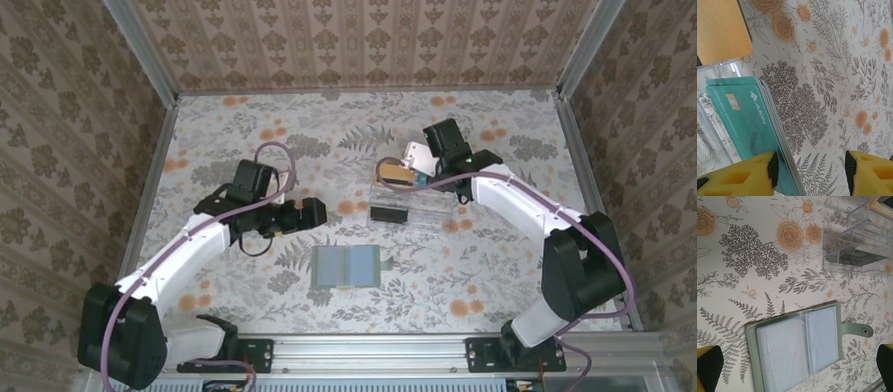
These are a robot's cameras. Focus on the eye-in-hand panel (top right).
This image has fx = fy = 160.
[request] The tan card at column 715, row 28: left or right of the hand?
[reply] left
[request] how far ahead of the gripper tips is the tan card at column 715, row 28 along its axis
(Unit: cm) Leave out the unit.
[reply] 0.8
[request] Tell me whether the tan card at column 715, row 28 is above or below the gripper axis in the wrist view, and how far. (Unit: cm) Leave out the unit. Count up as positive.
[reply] 7.0
